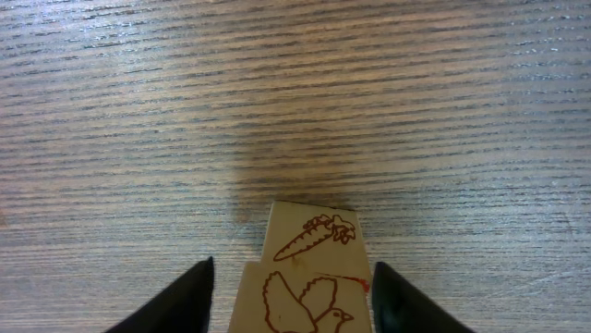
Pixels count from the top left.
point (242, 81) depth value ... 0.086 metres
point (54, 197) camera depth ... 0.109 metres
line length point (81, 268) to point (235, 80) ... 0.106 metres
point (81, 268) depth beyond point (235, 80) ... 0.038 metres
